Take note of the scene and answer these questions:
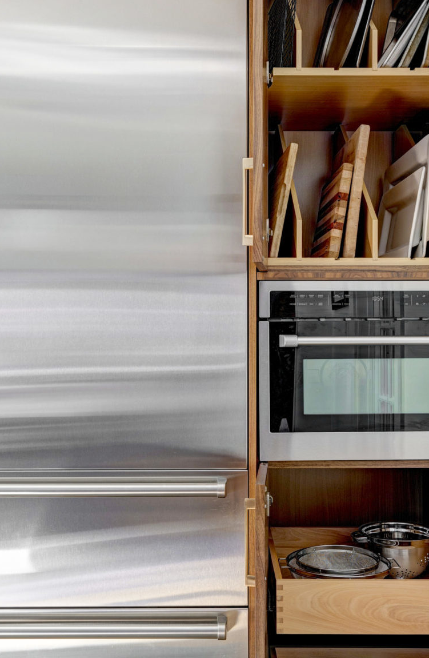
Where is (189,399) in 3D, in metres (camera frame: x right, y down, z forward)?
(-0.06, 0.17, 2.04)

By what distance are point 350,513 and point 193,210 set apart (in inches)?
41.4

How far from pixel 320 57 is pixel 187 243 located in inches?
26.4

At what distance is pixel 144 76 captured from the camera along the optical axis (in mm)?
2004

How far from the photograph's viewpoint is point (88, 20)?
1989mm

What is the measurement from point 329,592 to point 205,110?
1167 millimetres

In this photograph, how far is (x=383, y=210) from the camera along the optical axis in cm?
246

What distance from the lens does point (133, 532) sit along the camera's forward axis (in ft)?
6.71

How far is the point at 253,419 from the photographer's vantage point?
2065mm

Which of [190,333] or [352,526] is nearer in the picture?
[190,333]

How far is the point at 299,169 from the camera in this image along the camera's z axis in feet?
8.18

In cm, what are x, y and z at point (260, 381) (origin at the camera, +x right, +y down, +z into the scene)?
(11, 13, 210)

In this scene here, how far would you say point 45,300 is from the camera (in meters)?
1.99

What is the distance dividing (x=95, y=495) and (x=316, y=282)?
746 millimetres

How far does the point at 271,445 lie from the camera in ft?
6.90

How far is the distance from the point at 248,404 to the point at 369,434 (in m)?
0.32

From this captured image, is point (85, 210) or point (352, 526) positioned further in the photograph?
point (352, 526)

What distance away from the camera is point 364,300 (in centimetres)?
213

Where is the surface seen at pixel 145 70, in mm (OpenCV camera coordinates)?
(-164, -615, 2004)

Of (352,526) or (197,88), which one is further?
(352,526)

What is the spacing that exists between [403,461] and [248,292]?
569 millimetres
